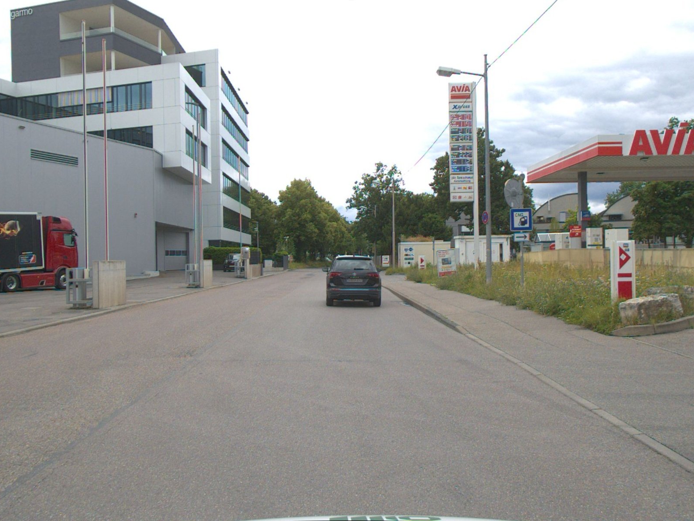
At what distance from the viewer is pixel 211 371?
31.2ft

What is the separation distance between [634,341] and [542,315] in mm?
3899

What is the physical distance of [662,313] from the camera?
41.6 feet

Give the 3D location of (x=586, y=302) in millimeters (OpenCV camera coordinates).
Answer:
(4952, 832, 14454)

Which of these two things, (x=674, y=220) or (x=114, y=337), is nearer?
(x=114, y=337)

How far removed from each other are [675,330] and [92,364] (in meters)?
9.69

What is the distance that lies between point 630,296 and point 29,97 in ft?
196

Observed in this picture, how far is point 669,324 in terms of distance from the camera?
12378 mm

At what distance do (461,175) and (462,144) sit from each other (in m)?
1.55

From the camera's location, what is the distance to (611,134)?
27.5 m

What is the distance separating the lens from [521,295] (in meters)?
18.4

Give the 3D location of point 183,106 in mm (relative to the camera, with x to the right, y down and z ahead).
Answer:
(-13179, -11825, 56501)

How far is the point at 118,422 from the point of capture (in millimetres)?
6527

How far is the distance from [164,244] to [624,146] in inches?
1834

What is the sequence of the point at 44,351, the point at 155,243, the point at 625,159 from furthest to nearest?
the point at 155,243, the point at 625,159, the point at 44,351

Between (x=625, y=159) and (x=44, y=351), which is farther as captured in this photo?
(x=625, y=159)

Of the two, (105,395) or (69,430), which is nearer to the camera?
(69,430)

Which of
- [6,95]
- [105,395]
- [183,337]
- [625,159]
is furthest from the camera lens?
[6,95]

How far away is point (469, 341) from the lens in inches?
510

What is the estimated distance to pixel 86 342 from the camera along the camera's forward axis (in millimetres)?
12527

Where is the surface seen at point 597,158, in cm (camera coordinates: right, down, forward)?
(1056, -411, 2955)

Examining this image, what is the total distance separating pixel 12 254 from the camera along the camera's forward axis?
35.6 metres

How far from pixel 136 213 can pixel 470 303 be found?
1436 inches
